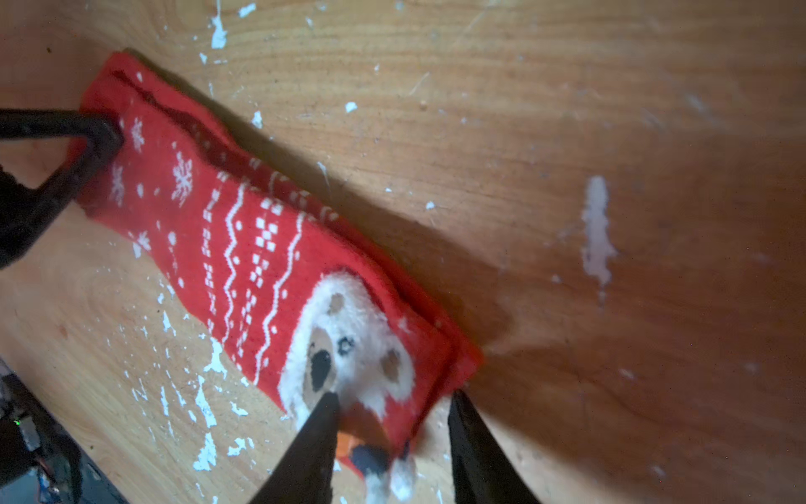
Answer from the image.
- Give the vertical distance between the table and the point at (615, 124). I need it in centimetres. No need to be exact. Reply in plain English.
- Relative to the table, the height of the point at (615, 124) is 0 centimeters.
